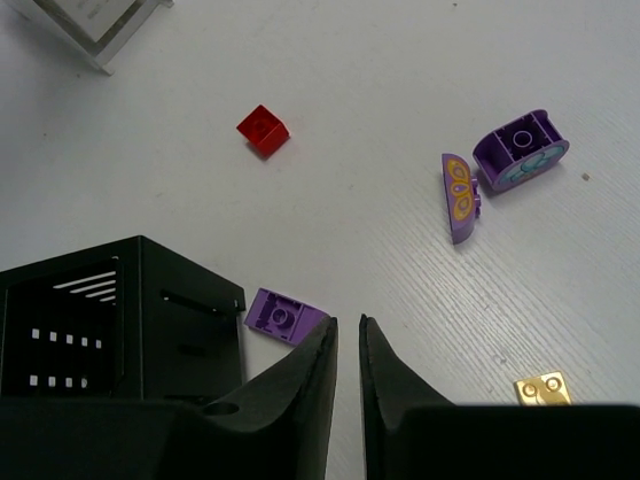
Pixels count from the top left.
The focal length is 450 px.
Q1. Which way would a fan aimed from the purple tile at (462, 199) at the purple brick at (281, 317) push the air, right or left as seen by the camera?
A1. Left.

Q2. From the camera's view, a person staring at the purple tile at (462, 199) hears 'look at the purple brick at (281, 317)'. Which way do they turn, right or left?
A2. Left.

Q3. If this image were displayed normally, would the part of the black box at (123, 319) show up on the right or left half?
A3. Left.

